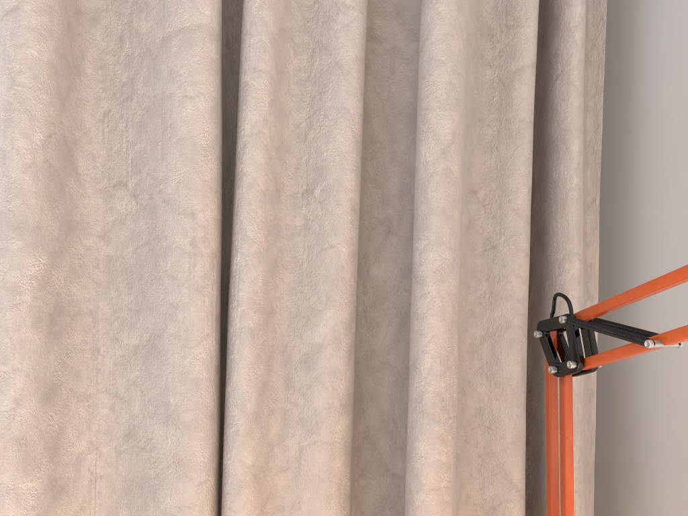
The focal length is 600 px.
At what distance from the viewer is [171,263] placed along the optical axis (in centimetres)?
57

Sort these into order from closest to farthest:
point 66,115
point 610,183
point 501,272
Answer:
point 66,115 < point 501,272 < point 610,183

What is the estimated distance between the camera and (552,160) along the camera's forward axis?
67 centimetres

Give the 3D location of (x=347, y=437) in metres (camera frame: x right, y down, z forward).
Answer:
(0.00, 0.19, 0.62)

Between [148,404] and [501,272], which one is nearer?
[148,404]

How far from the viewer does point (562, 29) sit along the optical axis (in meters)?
0.66

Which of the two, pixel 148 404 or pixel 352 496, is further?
pixel 352 496

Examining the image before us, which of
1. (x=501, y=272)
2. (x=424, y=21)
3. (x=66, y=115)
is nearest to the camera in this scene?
(x=66, y=115)

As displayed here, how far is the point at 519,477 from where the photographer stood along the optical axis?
25.4 inches

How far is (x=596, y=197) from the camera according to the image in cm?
67

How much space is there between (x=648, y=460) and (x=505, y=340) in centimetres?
22

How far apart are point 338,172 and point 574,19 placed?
310 millimetres

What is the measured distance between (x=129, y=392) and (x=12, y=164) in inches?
9.3

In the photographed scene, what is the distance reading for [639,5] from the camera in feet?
2.29

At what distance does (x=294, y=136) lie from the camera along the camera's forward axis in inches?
24.7

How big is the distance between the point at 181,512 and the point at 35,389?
0.58ft

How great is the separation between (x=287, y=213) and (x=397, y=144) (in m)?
0.16

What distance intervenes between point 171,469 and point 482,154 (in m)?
0.46

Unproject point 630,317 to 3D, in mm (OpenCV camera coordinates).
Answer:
(337, 72, 701)

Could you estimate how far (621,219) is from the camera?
2.36 feet

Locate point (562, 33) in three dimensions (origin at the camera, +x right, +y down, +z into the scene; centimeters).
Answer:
(24, -25, 66)

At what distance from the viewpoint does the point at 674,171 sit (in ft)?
2.10

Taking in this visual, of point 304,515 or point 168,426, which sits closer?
point 168,426
